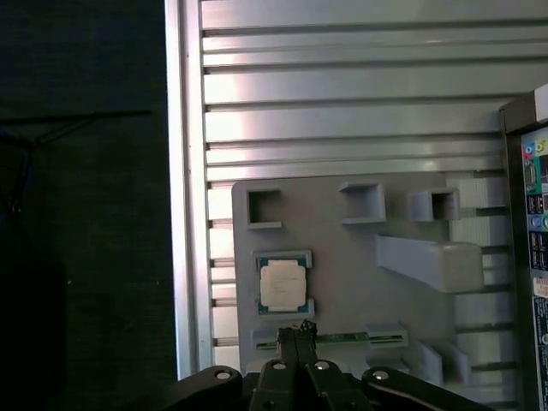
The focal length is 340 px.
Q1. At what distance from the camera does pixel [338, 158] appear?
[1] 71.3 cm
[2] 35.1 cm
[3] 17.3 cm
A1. [2]

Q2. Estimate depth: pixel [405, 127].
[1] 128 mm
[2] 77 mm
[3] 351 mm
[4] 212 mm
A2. [3]

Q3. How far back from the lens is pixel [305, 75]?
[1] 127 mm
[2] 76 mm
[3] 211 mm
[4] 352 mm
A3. [4]

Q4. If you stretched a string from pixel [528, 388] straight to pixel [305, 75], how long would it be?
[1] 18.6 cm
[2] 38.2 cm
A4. [2]

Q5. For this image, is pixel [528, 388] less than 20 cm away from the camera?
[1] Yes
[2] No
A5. [2]

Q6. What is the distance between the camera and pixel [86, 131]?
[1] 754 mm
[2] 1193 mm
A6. [2]

